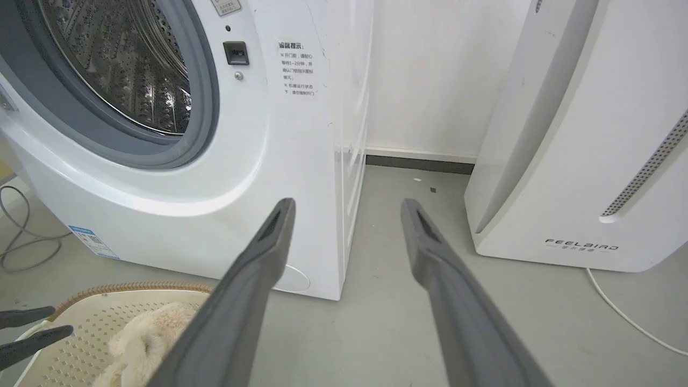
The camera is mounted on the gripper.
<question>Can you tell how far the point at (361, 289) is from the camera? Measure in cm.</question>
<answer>58.2 cm</answer>
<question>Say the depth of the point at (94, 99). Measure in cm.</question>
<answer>43.0 cm</answer>
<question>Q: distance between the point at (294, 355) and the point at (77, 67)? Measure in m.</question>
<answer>0.622 m</answer>
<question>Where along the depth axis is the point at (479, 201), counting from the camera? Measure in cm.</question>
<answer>62.1 cm</answer>
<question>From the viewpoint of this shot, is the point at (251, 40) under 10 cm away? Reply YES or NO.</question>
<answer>NO</answer>
